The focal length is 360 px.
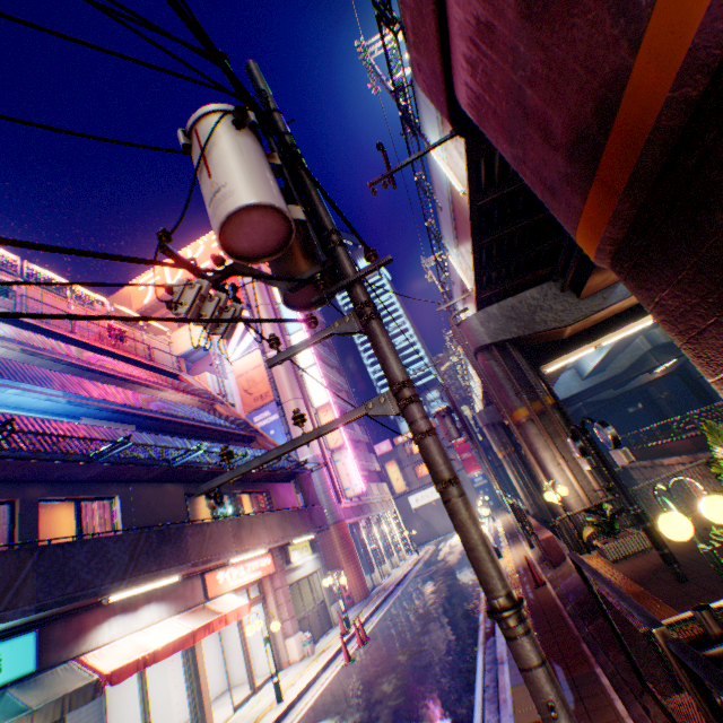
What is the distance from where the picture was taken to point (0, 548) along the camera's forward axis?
26.5 feet

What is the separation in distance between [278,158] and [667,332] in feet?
15.1

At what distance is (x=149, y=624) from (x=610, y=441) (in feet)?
39.5

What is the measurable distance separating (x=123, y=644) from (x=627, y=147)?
1288cm

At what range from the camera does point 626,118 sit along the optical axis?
8.43 ft

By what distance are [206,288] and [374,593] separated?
2307 centimetres

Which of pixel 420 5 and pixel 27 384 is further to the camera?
pixel 27 384

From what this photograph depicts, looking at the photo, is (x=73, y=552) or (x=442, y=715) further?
(x=73, y=552)

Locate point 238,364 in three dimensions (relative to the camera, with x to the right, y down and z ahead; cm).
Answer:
(-947, 22, 2794)

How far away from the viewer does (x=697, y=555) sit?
7.86m

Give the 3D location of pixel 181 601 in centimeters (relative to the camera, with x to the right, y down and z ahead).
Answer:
(-537, 715, 1077)

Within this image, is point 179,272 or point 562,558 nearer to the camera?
point 562,558

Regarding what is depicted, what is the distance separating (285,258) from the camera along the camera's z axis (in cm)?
460

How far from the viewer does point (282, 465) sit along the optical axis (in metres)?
18.3

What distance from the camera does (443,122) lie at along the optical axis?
8117 mm

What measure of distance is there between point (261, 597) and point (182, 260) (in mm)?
15126

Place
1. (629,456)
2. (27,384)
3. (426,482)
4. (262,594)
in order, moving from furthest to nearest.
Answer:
(426,482), (262,594), (27,384), (629,456)

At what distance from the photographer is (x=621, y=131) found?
105 inches

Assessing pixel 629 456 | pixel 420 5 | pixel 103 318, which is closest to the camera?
pixel 103 318

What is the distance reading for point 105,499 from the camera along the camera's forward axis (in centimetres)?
1076

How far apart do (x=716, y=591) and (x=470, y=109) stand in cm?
874

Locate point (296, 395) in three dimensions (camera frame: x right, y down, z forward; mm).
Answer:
(-4840, 2567, 26938)

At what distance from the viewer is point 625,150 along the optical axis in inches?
107
